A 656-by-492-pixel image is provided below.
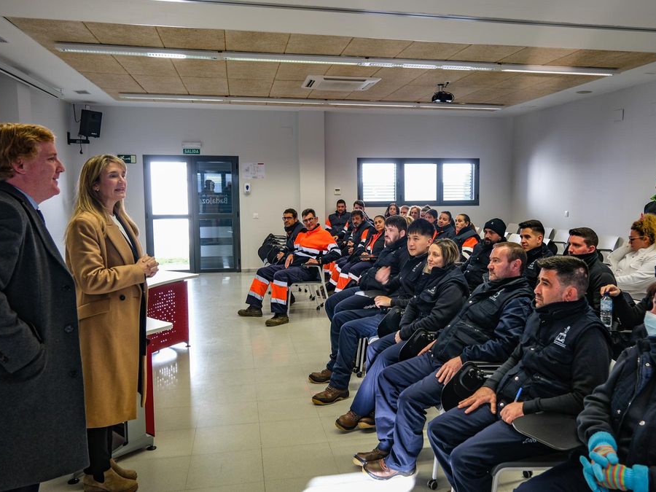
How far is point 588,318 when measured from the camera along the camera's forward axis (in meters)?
2.15

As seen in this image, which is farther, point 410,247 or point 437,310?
point 410,247

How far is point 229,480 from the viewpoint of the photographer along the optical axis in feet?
9.12

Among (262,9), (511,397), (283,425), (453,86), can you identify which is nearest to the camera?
(511,397)

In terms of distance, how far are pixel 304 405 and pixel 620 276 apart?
292 cm

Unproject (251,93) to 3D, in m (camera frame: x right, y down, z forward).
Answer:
(-1.18, -2.36, 8.31)

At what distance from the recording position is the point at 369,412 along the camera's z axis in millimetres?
3339

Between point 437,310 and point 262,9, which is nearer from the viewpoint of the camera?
point 437,310

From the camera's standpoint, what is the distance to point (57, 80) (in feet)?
24.5

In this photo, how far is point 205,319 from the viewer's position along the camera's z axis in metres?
6.45

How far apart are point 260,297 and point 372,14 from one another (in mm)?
3599

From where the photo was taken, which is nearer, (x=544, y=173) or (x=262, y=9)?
(x=262, y=9)

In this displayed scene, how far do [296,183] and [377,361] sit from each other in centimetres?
725

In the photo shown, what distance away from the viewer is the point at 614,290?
296 cm

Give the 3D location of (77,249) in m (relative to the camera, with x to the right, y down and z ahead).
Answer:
(-1.03, 0.01, 2.27)

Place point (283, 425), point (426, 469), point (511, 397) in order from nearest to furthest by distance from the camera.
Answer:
1. point (511, 397)
2. point (426, 469)
3. point (283, 425)

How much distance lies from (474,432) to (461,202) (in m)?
9.06

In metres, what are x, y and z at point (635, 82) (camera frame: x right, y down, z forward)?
(4.31, -2.30, 7.12)

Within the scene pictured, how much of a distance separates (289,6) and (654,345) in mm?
3664

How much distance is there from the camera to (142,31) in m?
5.00

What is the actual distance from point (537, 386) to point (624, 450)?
0.53 metres

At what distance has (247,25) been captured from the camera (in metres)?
4.69

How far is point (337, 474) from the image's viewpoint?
2795 mm
